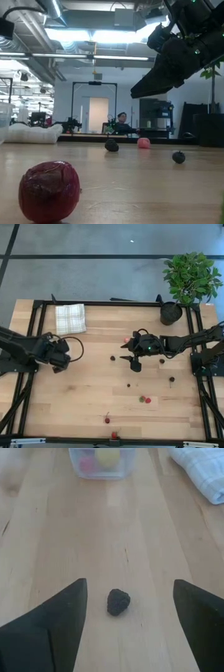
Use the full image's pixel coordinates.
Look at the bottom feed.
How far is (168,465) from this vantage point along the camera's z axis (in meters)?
0.382

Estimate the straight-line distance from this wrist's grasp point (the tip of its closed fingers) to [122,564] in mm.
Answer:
140

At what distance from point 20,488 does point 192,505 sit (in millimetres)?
281

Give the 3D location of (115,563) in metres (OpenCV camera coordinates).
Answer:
(0.004, 0.004, 0.250)

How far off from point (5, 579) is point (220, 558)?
0.263 m

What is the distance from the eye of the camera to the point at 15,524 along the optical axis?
285mm

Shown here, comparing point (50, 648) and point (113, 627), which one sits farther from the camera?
point (113, 627)

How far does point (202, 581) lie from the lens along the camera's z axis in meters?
0.238

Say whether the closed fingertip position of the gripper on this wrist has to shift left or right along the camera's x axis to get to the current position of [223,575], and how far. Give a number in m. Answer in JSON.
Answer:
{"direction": "right", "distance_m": 0.124}

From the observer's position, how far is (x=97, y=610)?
21.4cm

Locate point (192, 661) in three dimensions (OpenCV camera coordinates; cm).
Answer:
(7.4, 9.4, 18.7)

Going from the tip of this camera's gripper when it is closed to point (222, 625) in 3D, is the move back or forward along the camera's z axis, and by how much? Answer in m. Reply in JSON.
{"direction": "back", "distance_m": 0.044}

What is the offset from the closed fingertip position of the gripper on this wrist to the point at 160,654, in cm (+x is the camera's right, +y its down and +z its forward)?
(3.6, 7.1, 8.1)

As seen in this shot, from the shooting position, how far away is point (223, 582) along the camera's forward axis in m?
0.237

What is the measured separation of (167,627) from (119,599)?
5.6 centimetres

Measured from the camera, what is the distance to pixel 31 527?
0.926 feet

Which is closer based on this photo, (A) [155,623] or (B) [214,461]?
(A) [155,623]

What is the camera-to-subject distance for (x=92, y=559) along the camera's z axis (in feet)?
0.829

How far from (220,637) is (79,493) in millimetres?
307

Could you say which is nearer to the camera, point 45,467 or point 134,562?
point 134,562

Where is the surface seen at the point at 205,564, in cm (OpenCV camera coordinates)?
(11.5, 0.5, 25.2)

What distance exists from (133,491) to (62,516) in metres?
0.125

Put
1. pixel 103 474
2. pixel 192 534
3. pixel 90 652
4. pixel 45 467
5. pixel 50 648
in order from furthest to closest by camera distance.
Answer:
1. pixel 45 467
2. pixel 103 474
3. pixel 192 534
4. pixel 90 652
5. pixel 50 648

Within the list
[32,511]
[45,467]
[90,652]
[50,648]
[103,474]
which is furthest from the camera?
[45,467]

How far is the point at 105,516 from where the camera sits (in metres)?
0.298

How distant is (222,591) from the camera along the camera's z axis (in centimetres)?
23.1
